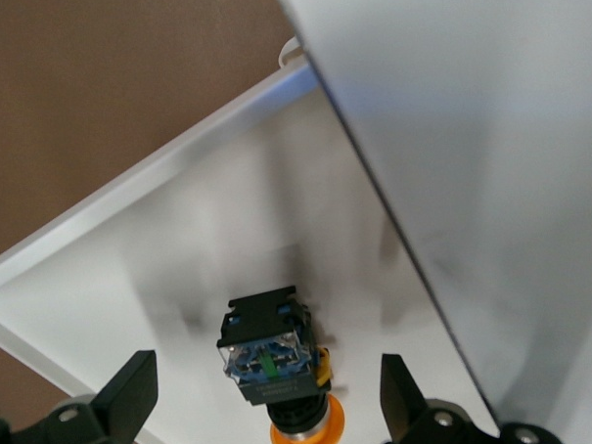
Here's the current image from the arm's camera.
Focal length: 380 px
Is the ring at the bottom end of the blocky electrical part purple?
No, it's orange.
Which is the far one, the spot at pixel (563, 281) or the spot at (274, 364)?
spot at (274, 364)
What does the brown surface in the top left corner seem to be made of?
Possibly cardboard or brown board
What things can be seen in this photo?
A black blocky electrical part with an orange ring, a white tray-like surface, a large grey panel, a brown surface and two black gripper fingers.
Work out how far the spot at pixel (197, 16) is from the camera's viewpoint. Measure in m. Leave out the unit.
0.303
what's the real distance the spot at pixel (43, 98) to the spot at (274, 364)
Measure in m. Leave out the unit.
0.320
